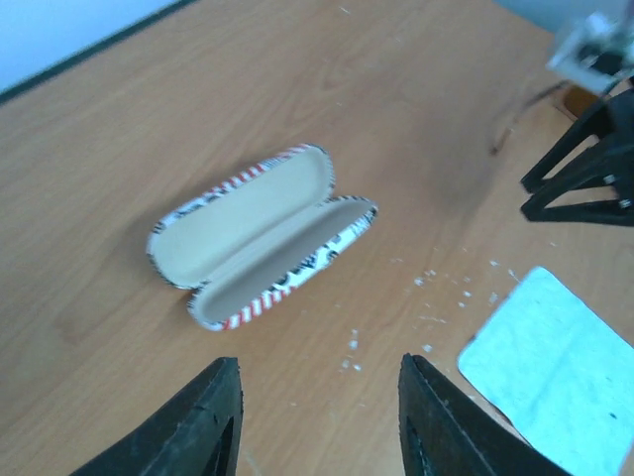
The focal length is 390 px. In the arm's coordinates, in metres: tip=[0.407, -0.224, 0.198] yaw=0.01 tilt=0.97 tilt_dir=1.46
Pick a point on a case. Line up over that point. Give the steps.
Case: at (248, 242)
Spot straight below the gripper: (269, 432)
Gap right in the picture ≈ -0.026 m
Gap up in the picture ≈ 0.132 m
Picture right, in the arm's axes = (cos(yaw), sin(yaw)) = (cos(0.01), sin(0.01)) = (1.000, 0.010)
Picture up, in the arm's axes = (-sin(yaw), cos(yaw)) = (-0.010, 1.000)
Move = gap right × picture right + gap up × picture up = -0.026 × (1.000, 0.010) + 0.132 × (-0.010, 1.000) = (-0.027, 0.132) m
Goal = tip + move = (0.407, -0.224) + (-0.027, 0.132) = (0.380, -0.092) m
Distance to move = √((-0.027)² + 0.132²) = 0.135 m
Lined up before moving (within 0.02 m)? 0.135 ≥ 0.02, so no
